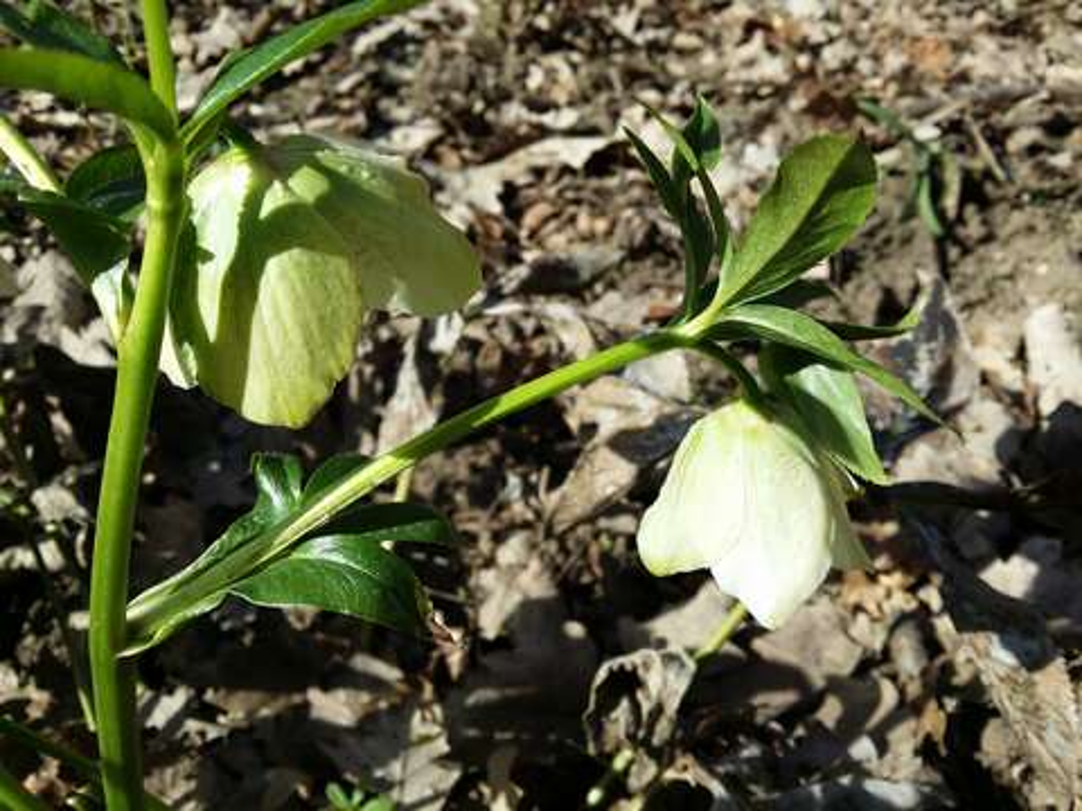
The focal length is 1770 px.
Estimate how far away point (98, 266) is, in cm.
34.7
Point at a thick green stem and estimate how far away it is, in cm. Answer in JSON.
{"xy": [373, 478], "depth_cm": 37.1}
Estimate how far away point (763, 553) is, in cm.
37.3
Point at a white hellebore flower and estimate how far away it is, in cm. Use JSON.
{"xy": [751, 512], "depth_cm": 37.3}
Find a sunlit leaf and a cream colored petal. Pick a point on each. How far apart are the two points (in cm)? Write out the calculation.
Sunlit leaf: at (817, 345), depth ≈ 34.8 cm
Cream colored petal: at (781, 541), depth ≈ 37.2 cm
Difference in the image plane ≈ 4.1 cm
Depth difference = 37.2 - 34.8 = 2.4 cm
Total distance = sqrt(difference in the image plane^2 + depth difference^2) = sqrt(4.1^2 + 2.4^2) = 4.8 cm
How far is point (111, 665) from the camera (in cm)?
36.4
